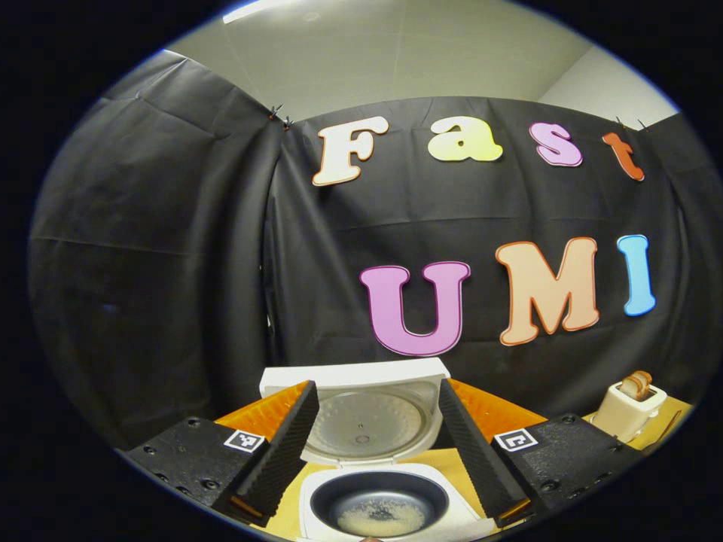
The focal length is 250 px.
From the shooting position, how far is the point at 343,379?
0.792 ft

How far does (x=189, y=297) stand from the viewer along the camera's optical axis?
1.426ft

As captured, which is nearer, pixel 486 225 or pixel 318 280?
pixel 486 225

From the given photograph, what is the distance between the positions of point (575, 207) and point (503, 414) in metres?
0.706

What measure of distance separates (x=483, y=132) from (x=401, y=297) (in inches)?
25.01

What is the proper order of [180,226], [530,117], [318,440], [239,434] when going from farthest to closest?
[530,117] > [180,226] > [318,440] > [239,434]

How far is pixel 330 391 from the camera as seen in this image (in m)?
0.241

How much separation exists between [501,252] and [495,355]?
0.306 metres

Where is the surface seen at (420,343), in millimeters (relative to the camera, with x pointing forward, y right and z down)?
(598, 155, 219)

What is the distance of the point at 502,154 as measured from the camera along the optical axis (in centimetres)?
54.0

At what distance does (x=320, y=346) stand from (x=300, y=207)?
503mm

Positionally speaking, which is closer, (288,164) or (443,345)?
(443,345)

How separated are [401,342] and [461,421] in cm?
55.1

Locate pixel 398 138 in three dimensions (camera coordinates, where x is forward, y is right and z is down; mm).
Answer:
(675, 111, -498)

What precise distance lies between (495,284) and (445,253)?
0.159m

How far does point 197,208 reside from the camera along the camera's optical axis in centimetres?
46.6

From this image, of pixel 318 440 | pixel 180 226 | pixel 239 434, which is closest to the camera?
pixel 239 434

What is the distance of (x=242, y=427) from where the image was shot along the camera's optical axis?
0.078m

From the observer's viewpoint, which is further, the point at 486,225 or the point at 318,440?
the point at 486,225

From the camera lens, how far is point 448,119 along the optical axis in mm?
607

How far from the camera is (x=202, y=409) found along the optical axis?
0.372 m

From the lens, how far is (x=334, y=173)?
2.470ft

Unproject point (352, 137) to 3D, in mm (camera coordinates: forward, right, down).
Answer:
(754, -41, -553)
